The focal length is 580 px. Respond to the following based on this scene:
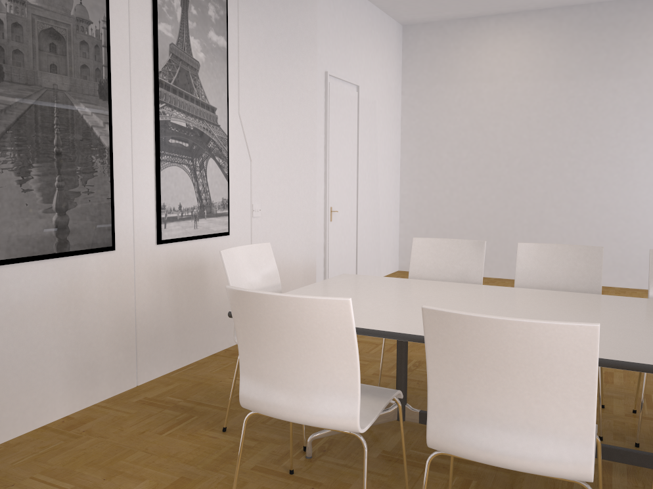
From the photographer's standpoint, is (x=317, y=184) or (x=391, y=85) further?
(x=391, y=85)

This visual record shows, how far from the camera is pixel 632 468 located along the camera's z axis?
8.76 feet

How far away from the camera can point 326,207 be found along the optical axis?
20.5 ft

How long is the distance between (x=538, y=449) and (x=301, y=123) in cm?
418

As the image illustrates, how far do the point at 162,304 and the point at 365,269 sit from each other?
390cm

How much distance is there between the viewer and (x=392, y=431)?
3.04m

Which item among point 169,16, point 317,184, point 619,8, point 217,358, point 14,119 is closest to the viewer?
point 14,119

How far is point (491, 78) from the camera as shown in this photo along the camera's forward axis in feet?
25.3

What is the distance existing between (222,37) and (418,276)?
88.2 inches

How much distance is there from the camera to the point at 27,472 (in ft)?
8.50

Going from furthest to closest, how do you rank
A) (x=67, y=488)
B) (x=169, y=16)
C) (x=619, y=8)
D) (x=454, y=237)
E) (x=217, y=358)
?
1. (x=454, y=237)
2. (x=619, y=8)
3. (x=217, y=358)
4. (x=169, y=16)
5. (x=67, y=488)

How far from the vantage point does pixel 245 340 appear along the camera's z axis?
2070 millimetres

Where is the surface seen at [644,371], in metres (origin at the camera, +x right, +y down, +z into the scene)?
(1.00, 0.40, 1.85)

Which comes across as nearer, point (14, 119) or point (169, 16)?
point (14, 119)

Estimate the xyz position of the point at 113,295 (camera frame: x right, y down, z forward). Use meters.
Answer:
(-1.26, 0.30, 3.46)

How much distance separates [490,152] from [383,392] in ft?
20.2

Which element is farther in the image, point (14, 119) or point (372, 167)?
point (372, 167)

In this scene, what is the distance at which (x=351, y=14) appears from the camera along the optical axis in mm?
6622

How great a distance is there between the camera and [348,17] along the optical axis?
6564 mm

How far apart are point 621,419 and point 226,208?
9.55 feet

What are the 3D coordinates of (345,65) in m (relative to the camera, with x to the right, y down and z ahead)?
(0.22, -2.04, 6.57)

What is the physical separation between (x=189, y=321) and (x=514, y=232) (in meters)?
5.11

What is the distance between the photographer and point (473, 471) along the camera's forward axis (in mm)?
2630
